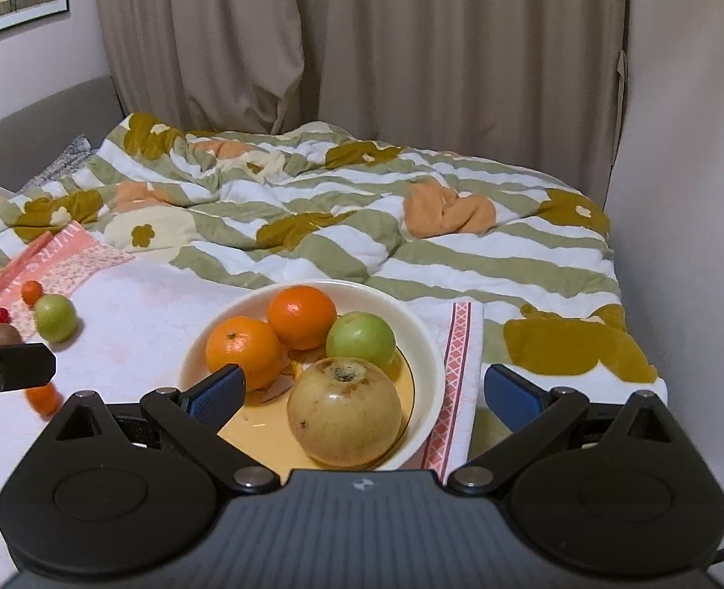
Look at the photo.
Who is nearer to the camera, the spot at pixel (195, 172) or the spot at pixel (564, 290)? Reply in plain English.
=> the spot at pixel (564, 290)
The spot at pixel (249, 384) is less than 0.3 m from camera, true?
=> yes
distance from the spot at pixel (665, 374) to the spot at pixel (529, 262)? Reply in plain English.
=> Roughly 0.402 m in a straight line.
How far does the camera sit from the spot at pixel (183, 72)? Reply in plain English.
=> That's 1.212 m.
Of the spot at pixel (614, 84) and the spot at pixel (529, 262), is the latter farther from the camera?
=> no
